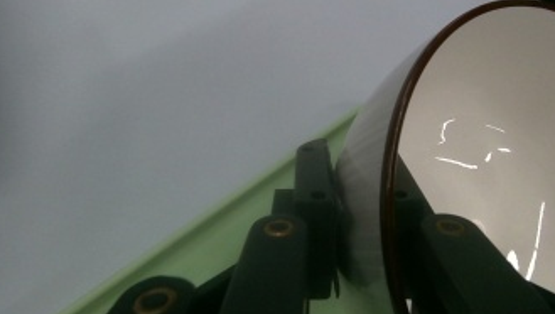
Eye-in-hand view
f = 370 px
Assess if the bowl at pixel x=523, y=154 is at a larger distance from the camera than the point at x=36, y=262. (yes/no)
no
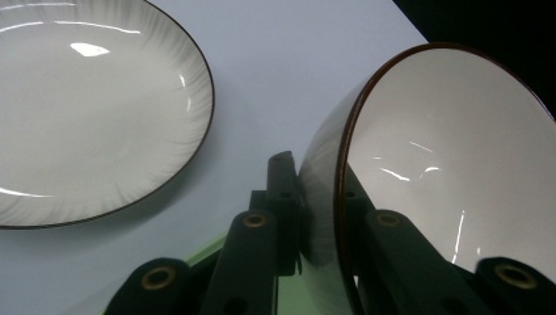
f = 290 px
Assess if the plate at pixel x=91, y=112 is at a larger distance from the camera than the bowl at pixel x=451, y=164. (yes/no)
yes
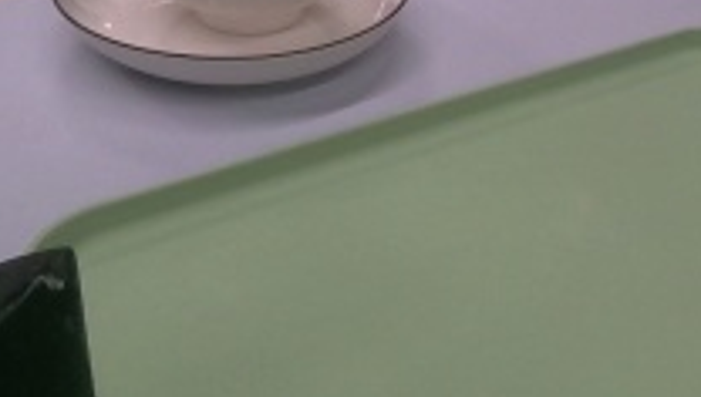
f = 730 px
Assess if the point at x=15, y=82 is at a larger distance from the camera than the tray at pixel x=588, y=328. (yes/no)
yes
